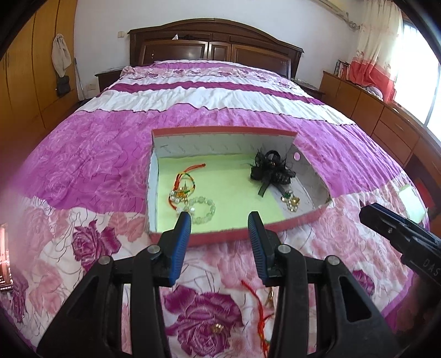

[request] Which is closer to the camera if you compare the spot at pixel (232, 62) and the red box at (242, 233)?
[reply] That's the red box at (242, 233).
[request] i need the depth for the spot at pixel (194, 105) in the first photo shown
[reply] Depth: 533 mm.
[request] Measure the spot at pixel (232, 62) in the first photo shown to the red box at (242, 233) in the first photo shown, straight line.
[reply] My estimate is 1677 mm.
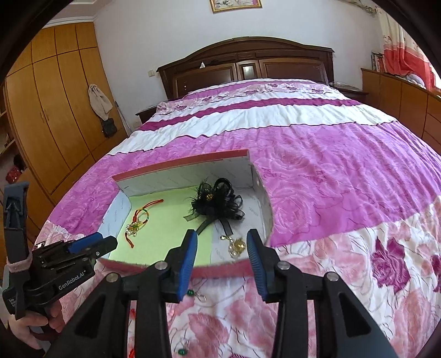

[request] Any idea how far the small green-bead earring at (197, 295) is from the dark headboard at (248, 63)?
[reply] approx 1936 mm
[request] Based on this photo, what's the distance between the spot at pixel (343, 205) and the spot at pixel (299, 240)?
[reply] I get 98 mm.
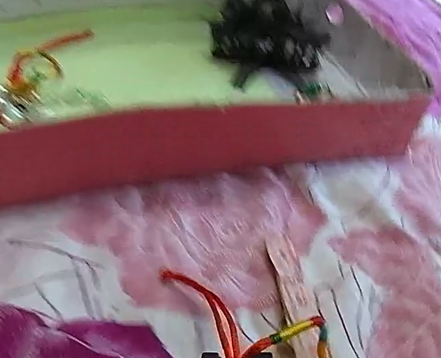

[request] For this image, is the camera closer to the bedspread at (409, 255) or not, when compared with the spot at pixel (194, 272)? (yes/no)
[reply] No.
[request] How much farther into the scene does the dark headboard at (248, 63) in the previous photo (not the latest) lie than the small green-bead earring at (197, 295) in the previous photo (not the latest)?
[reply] 1212 mm.
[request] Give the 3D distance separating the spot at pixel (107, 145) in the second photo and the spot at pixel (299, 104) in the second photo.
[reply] 2253 mm
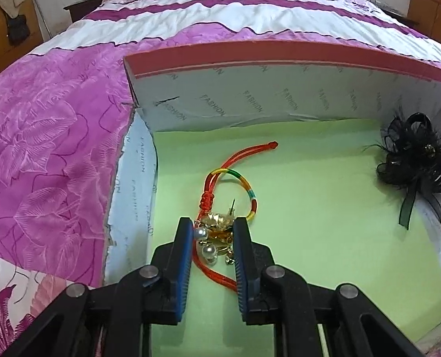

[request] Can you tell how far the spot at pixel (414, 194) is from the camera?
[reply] 144 mm or so.
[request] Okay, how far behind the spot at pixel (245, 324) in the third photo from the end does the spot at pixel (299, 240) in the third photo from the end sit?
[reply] I'd say 62 mm.
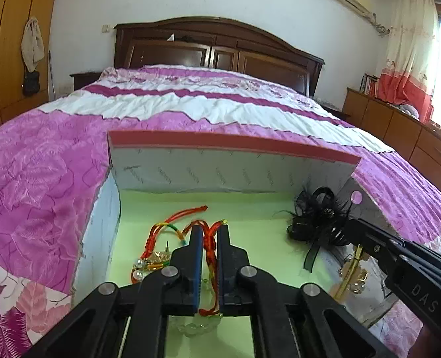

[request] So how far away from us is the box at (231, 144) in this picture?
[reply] Its depth is about 170 mm.
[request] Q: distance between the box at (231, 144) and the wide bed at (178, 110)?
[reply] Roughly 341 mm in a straight line.
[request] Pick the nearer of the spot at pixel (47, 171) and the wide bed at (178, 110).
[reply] The spot at pixel (47, 171).
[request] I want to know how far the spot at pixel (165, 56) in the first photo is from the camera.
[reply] It's 1411 mm away.
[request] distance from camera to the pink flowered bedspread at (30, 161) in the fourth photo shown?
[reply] Maybe 162 mm.
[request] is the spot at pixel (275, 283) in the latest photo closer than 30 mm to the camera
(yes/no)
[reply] No.
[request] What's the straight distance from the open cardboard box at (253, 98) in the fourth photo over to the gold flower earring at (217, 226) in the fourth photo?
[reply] Best guess: 83 mm.
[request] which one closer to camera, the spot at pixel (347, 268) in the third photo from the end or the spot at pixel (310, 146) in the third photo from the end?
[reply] The spot at pixel (347, 268) in the third photo from the end is nearer.
